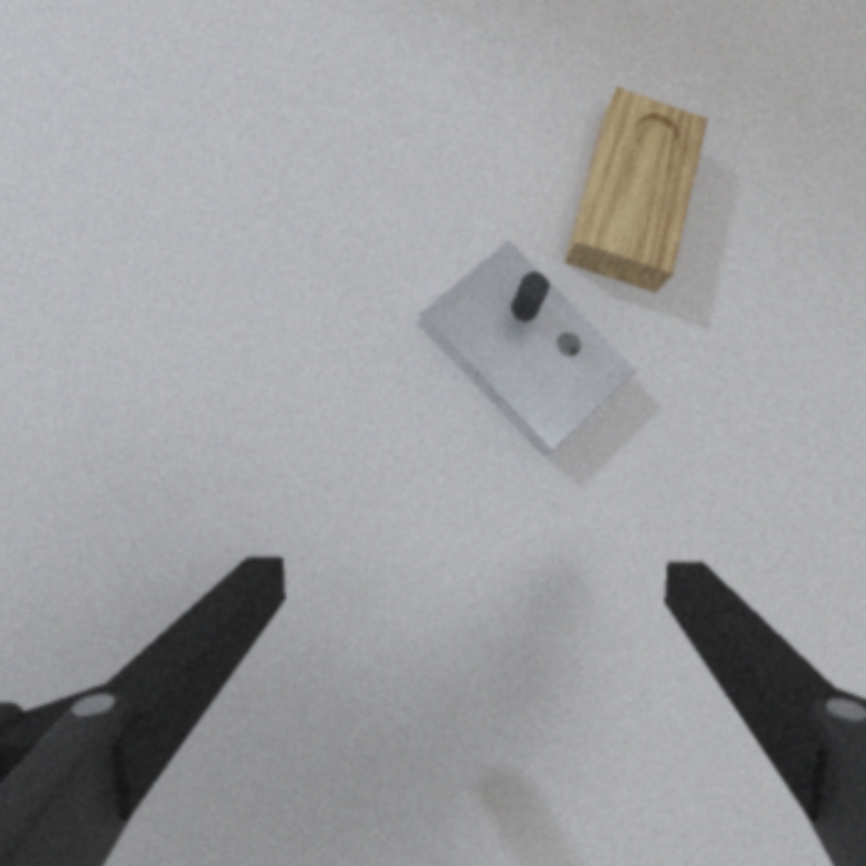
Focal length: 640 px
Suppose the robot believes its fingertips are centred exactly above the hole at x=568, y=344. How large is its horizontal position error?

Approximately 8.4cm.

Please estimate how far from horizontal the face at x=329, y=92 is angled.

Approximately 0 degrees.

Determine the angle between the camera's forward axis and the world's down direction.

Approximately 14 degrees.

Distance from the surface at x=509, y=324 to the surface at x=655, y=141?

Approximately 8.8cm.

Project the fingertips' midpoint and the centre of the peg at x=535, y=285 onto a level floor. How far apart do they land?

Approximately 9.0cm.

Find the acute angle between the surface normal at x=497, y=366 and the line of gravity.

Approximately 1 degree.

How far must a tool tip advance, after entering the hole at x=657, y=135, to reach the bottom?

Approximately 0.3cm.

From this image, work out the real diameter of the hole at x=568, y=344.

Approximately 0.8cm.

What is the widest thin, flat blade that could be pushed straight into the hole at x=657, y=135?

Approximately 1.7cm.

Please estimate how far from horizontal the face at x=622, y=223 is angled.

Approximately 0 degrees.

